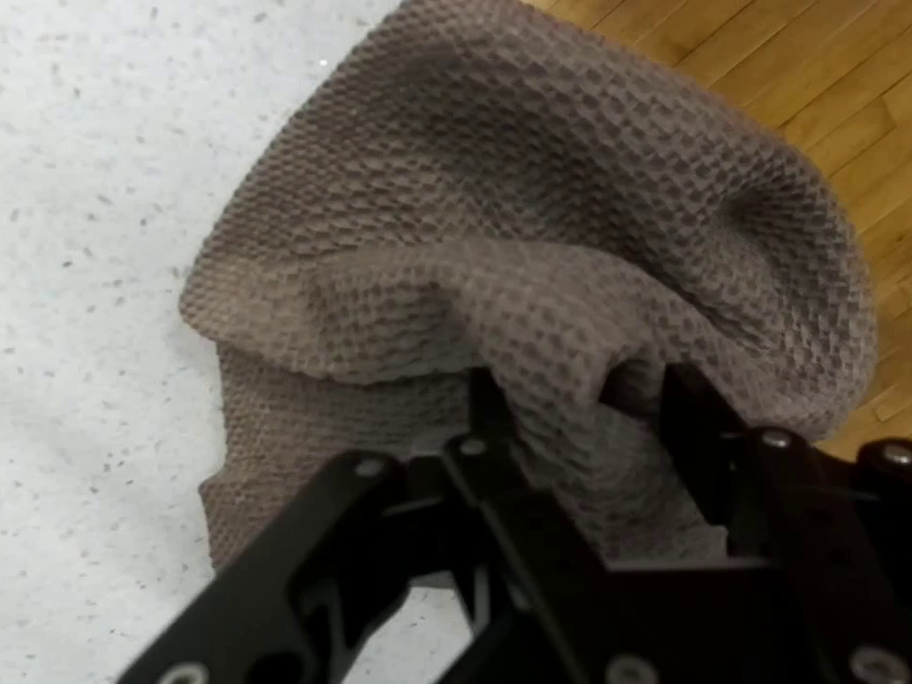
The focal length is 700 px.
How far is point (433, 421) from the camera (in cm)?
18.2
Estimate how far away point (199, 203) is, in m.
0.190
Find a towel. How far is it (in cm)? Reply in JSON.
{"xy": [509, 171], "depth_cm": 16.3}
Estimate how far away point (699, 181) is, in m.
0.152
